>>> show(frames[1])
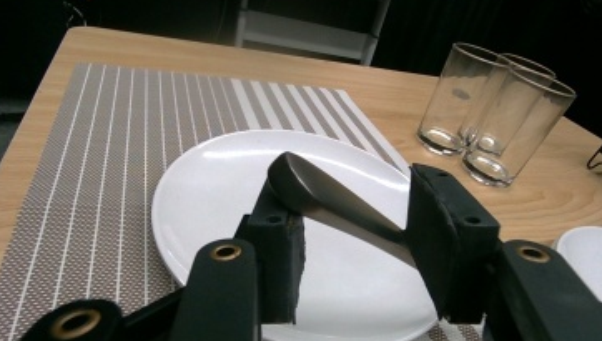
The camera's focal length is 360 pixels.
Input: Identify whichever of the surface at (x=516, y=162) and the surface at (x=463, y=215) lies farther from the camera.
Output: surface at (x=516, y=162)
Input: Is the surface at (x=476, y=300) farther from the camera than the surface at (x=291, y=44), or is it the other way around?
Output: surface at (x=291, y=44)
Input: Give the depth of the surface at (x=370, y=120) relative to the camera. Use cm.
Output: 42.6
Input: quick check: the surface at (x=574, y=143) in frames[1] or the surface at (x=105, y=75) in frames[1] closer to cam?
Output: surface at (x=105, y=75) in frames[1]
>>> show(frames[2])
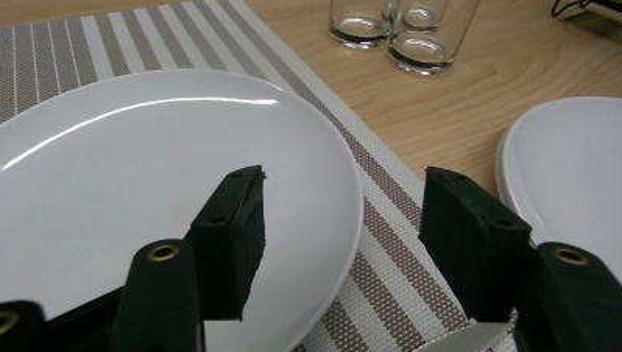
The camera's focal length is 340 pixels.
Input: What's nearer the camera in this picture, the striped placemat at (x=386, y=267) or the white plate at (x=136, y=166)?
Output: striped placemat
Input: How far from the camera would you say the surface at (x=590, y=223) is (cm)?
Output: 18.2
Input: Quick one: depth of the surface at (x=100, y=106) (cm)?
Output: 21.0
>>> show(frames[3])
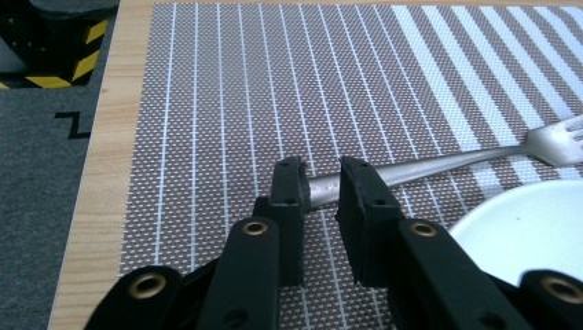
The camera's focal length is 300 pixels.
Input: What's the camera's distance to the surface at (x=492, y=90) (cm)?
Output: 17.1
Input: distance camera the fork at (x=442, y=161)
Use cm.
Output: 13.8
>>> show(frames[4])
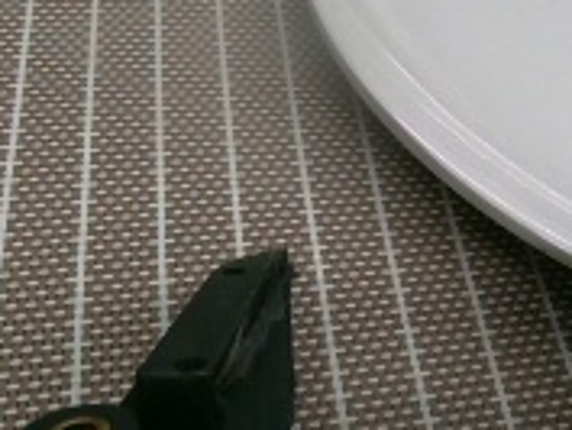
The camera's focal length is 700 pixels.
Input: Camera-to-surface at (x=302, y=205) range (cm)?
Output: 13.0
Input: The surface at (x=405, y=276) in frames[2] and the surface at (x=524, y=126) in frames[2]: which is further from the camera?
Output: surface at (x=524, y=126) in frames[2]
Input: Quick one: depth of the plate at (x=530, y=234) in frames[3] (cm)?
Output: 11.4
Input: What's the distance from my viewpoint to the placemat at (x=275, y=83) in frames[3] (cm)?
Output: 15.6
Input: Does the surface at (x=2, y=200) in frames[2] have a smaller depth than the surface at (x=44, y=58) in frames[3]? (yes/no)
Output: Yes
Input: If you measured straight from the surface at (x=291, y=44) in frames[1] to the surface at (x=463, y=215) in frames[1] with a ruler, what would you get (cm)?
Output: 197.3
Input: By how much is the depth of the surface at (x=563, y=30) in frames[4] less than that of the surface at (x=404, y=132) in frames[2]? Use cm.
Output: 7.7
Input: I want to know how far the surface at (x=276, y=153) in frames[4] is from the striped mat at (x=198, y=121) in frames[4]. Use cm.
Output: 1.7
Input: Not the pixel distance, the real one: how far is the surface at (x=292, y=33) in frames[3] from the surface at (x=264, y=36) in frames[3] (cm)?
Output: 1.7
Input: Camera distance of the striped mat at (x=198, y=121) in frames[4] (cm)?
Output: 14.1
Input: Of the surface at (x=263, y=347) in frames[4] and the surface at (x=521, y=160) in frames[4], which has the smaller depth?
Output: surface at (x=263, y=347) in frames[4]
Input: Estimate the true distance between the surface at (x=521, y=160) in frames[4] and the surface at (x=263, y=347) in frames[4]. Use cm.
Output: 7.2
